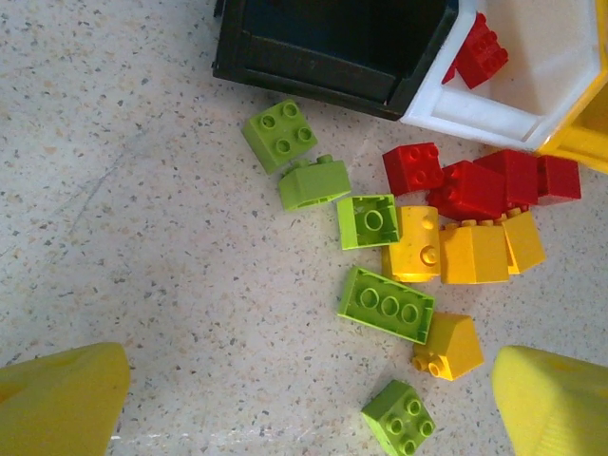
Input: which one's farther from the fingertips, the long green lego at (279, 135) or the black container at (368, 33)?
Output: black container
Input: Moving forward 4 centimeters, would the gripper's fingertips stop short of the yellow-orange lego at (450, 353)? Yes or no?
Output: Yes
Input: Does a move to the right take the gripper toward the yellow-orange lego at (450, 353)? Yes or no?
Output: Yes
Input: Starting at the black container at (368, 33) in the picture, would you move down or up to reach the yellow-orange lego at (450, 353)?
Output: down
